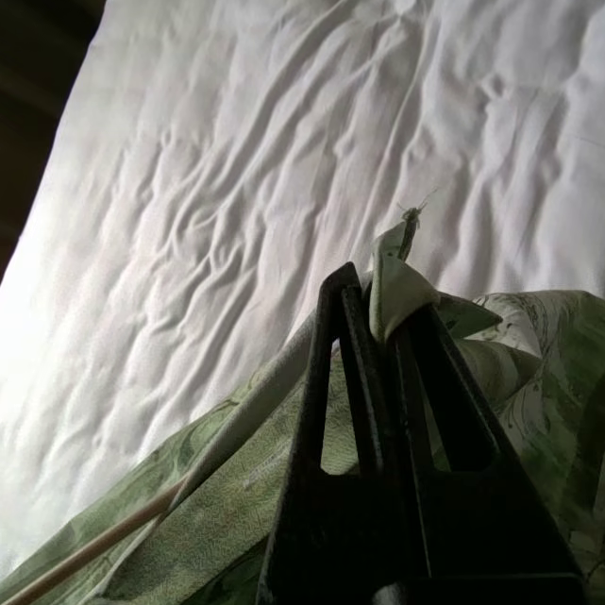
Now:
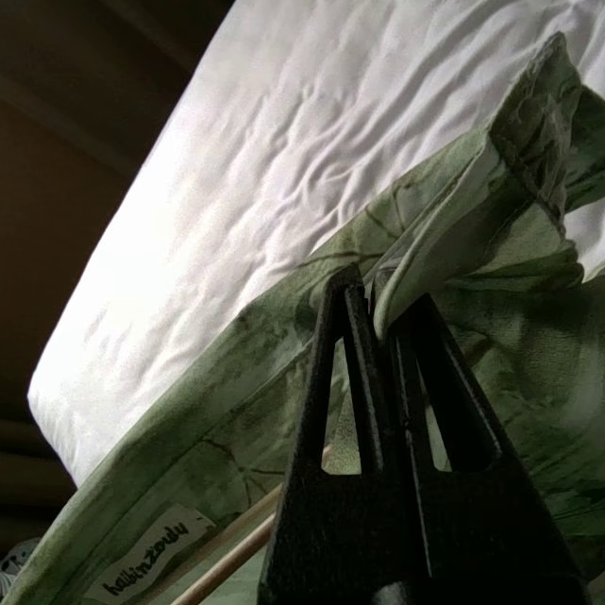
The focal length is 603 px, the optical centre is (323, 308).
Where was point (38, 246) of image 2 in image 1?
out of view
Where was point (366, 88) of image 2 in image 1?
[221, 127]
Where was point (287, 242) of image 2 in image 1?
[164, 298]
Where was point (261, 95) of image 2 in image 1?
[122, 148]
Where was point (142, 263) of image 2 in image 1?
[26, 343]
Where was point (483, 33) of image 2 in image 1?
[321, 56]
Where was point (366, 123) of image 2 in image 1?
[224, 163]
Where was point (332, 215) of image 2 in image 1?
[205, 263]
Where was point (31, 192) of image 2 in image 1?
out of view
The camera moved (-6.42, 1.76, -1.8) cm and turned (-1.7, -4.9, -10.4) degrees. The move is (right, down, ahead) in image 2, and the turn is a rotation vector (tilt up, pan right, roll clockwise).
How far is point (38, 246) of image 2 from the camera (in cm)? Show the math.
In image 1: out of view, so can't triangulate
Estimated depth: about 146.3 cm
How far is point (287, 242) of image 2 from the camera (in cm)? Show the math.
In image 1: (164, 298)
Lens distortion: small
With the camera's turn undone = (164, 298) rotated by (1.7, 4.9, 10.4) degrees = (224, 257)
Shift in x = 224 - 287 = -63 px
Pixels from centre = 224 - 323 = -99 px
Depth = (focal length * move right - pixels from centre * move ahead) / shift = (603 * (-6.42) - (-99) * (-1.8)) / (-63) = (-3871.26 - 178.2) / (-63) = -4049.46 / (-63) = 64.3 cm
